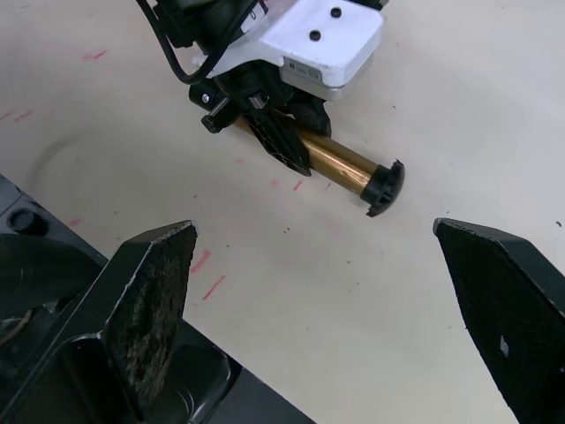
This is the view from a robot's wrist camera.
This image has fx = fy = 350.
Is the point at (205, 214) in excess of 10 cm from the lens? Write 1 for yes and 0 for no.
1
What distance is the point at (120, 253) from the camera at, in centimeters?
The depth is 7.0 cm.
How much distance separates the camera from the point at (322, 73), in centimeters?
17.1 cm, roughly.
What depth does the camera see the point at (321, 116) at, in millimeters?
266 mm.
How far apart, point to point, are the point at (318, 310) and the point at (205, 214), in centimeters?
That's roughly 11.1 cm.
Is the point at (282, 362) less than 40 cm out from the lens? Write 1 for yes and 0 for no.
1
